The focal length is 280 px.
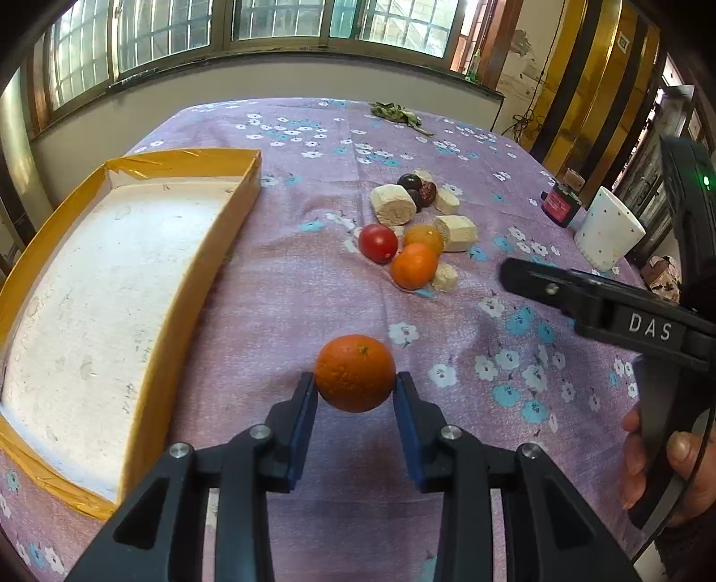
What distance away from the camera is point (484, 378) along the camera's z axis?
0.169 meters

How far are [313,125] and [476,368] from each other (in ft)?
1.445

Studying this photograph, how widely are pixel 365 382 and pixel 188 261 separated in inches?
6.80

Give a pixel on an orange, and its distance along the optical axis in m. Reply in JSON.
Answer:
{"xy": [355, 372], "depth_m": 0.104}

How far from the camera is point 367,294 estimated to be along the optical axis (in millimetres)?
195

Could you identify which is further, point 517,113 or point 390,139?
point 517,113

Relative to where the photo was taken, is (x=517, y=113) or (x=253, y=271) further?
(x=517, y=113)

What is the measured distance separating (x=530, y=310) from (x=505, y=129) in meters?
1.482

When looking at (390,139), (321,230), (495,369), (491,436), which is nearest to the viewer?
(491,436)

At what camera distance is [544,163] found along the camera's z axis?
103.6 cm

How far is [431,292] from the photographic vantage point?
20.4 cm

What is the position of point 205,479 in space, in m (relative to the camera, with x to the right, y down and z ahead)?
(-0.045, 0.052, 0.062)

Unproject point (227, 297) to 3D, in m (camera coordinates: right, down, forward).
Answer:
(-0.088, -0.008, 0.177)

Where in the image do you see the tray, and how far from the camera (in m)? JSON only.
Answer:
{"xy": [188, 250], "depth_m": 0.194}

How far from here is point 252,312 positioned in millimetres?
174

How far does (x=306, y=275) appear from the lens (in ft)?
0.648

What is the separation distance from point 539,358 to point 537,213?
27.3 centimetres

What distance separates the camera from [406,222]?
0.820ft

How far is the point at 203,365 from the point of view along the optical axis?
0.482 feet
